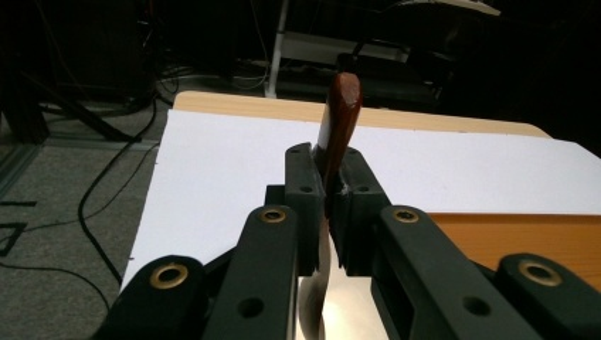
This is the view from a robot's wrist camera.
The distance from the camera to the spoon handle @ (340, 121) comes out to 0.084 metres.
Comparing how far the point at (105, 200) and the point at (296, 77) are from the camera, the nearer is the point at (105, 200).
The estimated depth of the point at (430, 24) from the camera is 1.068 metres.
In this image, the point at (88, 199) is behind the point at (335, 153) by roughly 1.002 metres.
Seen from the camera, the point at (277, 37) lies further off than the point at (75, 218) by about 0.622 metres.
